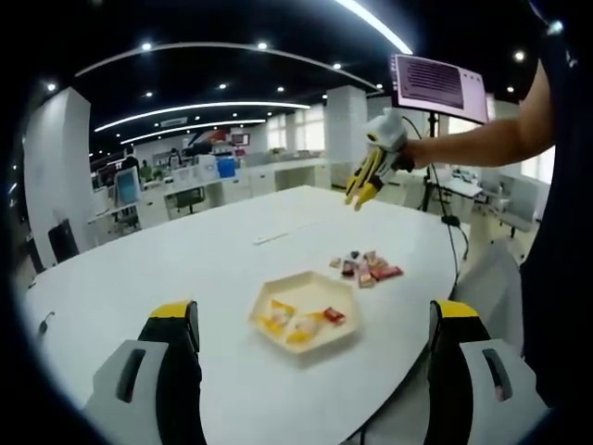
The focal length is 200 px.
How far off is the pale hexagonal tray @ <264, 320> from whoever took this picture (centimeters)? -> 32.8
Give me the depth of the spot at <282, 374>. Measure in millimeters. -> 240
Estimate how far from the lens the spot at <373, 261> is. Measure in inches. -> 19.9
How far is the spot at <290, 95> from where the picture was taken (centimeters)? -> 491.4
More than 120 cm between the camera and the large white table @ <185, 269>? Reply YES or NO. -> NO.
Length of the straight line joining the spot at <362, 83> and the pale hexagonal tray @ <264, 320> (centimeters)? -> 531.2
